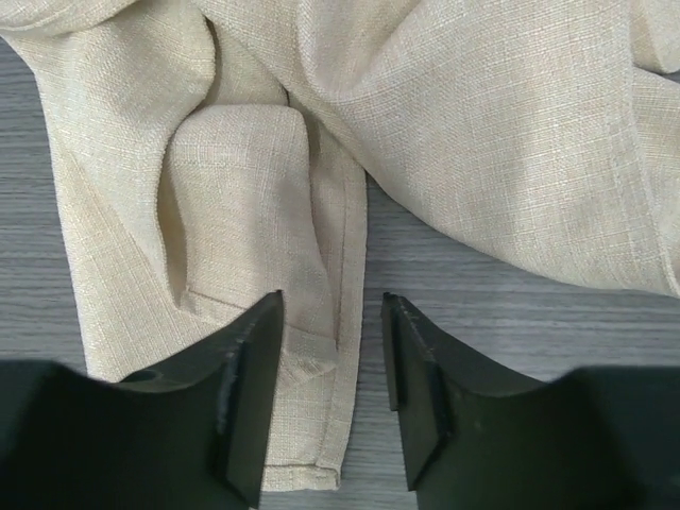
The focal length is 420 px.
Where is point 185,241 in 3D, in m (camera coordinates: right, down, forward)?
(-0.060, -0.005, 0.158)

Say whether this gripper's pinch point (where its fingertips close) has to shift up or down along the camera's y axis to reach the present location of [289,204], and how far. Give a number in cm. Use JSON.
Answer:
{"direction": "up", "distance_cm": 3.5}

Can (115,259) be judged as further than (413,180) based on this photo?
Yes

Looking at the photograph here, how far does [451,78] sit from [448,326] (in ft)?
0.30

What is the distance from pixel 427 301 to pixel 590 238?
0.06 meters

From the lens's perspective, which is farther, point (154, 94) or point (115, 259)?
point (115, 259)

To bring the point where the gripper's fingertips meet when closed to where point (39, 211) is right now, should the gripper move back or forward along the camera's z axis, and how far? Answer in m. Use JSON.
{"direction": "forward", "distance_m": 0.029}

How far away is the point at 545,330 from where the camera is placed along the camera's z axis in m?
0.16

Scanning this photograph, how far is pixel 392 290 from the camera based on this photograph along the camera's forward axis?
166 millimetres

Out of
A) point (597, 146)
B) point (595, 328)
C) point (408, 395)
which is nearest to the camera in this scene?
point (408, 395)

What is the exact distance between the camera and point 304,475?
166mm

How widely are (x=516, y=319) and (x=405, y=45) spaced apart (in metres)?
0.11

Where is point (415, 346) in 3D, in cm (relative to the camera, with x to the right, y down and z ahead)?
(1.7, 2.1, 9.4)

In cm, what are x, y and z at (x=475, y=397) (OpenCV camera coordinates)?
(1.6, 1.7, 5.0)

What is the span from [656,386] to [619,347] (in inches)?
6.03

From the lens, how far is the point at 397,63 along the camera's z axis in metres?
0.12

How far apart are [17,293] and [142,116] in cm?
10.7

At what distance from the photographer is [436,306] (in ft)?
0.54

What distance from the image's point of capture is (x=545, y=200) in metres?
0.14

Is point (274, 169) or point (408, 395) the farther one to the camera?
point (274, 169)

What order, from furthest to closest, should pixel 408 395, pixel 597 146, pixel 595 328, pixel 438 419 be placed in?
pixel 595 328 → pixel 597 146 → pixel 408 395 → pixel 438 419

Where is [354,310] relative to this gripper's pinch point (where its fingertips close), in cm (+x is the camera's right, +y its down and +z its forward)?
(0.8, 0.4, 1.5)

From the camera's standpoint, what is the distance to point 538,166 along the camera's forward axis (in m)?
0.14

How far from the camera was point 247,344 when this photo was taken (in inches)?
3.70

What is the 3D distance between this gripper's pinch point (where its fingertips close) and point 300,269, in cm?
1.8

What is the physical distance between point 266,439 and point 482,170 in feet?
0.36

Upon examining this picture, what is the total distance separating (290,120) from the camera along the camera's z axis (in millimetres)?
142
